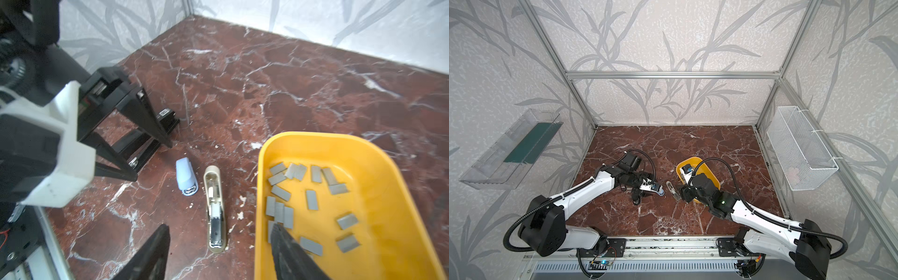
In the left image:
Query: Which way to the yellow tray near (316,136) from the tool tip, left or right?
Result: Right
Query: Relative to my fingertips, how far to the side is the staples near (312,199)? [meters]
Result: Right: 0.144m
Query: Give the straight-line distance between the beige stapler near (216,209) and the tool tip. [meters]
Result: 0.151m
